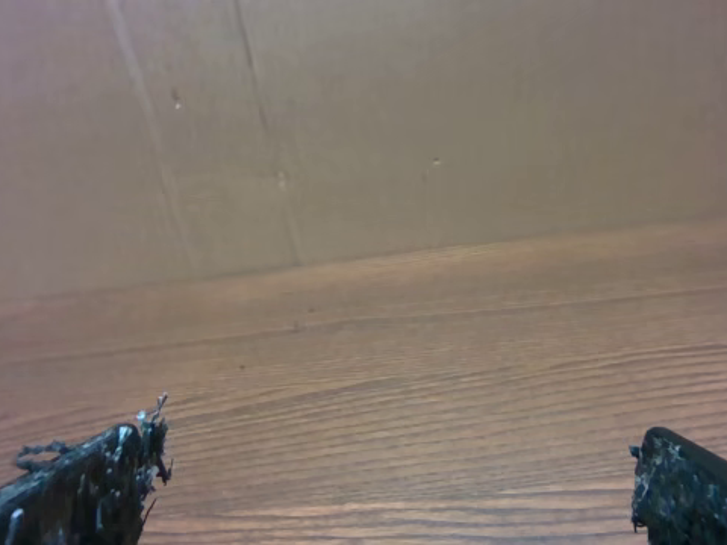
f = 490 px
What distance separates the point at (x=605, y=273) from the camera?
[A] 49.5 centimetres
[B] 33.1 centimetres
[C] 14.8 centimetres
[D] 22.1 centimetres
A

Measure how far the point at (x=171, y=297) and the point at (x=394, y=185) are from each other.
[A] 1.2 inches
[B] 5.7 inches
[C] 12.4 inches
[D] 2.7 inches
C

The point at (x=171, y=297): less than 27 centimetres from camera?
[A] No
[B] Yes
A

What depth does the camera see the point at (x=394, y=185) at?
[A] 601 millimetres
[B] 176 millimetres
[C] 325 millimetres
A

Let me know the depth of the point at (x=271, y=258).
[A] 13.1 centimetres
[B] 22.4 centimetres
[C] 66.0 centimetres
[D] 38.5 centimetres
C

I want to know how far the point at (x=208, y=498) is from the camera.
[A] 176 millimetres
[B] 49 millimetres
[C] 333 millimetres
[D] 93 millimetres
C

